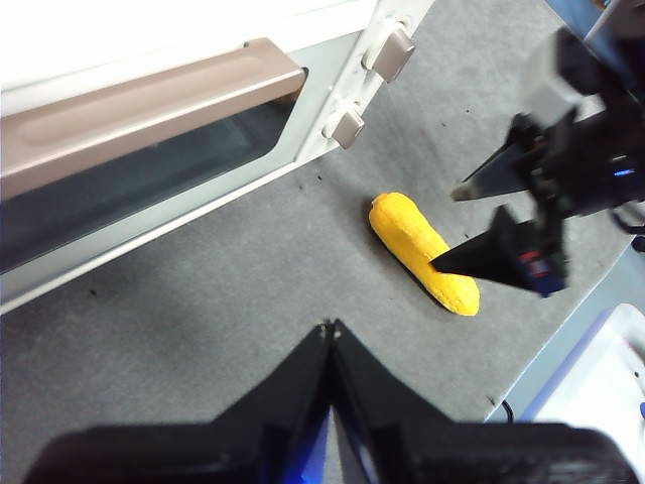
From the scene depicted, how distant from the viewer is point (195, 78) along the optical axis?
7.30 inches

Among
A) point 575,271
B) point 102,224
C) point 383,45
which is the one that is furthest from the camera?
point 575,271

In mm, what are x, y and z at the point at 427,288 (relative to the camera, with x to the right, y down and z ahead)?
(88, 41, 410)

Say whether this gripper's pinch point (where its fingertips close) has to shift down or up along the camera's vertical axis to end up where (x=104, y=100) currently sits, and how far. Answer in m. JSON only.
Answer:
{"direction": "up", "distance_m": 0.081}

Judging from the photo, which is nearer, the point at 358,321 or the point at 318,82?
the point at 318,82

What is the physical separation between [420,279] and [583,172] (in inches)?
6.41

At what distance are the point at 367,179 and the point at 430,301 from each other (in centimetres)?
13.4

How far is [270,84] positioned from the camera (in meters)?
0.199

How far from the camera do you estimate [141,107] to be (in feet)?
0.556

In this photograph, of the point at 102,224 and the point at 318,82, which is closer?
the point at 102,224

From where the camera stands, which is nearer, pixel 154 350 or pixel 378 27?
pixel 378 27

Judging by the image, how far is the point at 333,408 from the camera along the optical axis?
11.7 centimetres

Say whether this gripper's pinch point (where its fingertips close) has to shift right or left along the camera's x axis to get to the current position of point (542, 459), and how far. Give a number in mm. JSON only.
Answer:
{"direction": "right", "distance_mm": 23}

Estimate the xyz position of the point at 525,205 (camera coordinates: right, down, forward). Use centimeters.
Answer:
(22.3, -4.3, 52.3)

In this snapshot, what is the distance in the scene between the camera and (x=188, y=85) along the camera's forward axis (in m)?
0.182

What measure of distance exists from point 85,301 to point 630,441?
48.0 cm

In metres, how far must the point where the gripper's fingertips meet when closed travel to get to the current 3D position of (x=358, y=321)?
0.260

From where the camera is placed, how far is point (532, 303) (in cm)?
46.0

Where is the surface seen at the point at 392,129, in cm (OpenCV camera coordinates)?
(6.8, -12.4, 50.0)

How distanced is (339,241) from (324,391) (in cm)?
30.7

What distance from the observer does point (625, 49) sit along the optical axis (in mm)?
245

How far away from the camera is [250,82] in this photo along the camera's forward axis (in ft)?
0.636

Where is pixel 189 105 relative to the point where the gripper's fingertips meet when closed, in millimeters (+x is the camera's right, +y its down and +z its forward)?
(-55, -83, 54)

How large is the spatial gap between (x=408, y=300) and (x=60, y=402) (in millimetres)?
271

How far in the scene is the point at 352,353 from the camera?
0.347 ft

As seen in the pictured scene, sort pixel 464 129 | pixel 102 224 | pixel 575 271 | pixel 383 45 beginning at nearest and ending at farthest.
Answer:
pixel 102 224
pixel 383 45
pixel 575 271
pixel 464 129

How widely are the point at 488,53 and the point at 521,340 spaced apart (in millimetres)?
410
